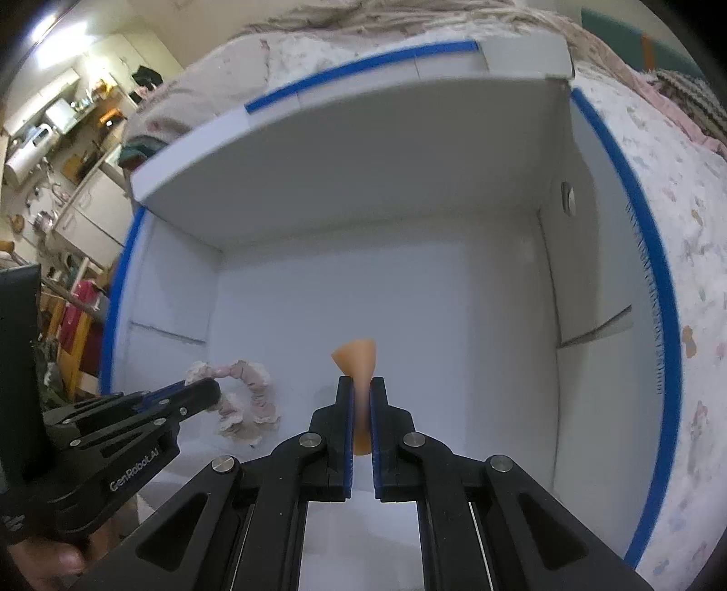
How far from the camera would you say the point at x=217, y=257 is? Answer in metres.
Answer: 0.285 m, roughly.
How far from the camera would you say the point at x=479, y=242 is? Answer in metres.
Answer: 0.191 m, roughly.
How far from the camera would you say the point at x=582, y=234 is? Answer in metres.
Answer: 0.116 m, roughly.
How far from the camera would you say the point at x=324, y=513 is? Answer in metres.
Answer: 0.175 m, roughly.
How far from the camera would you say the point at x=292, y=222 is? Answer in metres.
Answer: 0.232 m, roughly.
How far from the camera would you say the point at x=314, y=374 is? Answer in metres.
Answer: 0.213 m, roughly.
